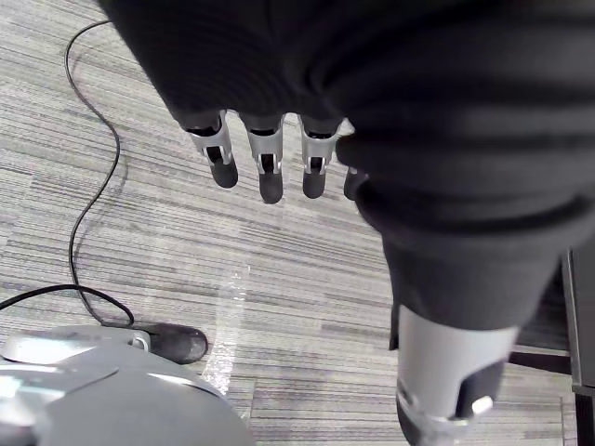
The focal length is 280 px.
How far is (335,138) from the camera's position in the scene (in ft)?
0.480

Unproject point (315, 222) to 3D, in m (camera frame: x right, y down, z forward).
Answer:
(0.024, -0.024, 0.660)

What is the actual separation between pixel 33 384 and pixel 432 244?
0.212 meters

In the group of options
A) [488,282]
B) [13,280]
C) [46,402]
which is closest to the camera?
[488,282]

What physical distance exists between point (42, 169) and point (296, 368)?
24.20 inches

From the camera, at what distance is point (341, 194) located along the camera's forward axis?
0.696 meters

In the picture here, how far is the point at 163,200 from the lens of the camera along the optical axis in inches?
22.03

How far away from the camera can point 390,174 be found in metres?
0.060

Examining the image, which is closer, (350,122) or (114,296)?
(350,122)

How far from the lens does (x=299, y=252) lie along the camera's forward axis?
2.089ft

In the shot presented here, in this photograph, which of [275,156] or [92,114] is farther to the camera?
[92,114]

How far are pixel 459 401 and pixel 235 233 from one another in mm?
553

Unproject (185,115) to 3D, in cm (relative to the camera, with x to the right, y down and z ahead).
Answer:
(-4.5, -4.4, 10.5)

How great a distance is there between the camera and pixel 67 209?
51.0 cm

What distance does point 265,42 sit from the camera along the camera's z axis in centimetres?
6.3

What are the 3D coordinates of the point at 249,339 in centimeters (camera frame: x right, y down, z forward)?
(-11.4, 21.8, 57.5)

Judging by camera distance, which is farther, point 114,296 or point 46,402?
point 114,296

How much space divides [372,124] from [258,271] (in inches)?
22.08

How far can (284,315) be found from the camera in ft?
1.984

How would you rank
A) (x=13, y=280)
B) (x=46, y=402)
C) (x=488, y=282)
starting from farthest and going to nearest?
(x=13, y=280)
(x=46, y=402)
(x=488, y=282)

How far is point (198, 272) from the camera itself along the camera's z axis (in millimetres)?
562

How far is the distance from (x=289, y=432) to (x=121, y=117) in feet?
2.354

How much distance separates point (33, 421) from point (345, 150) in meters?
0.185
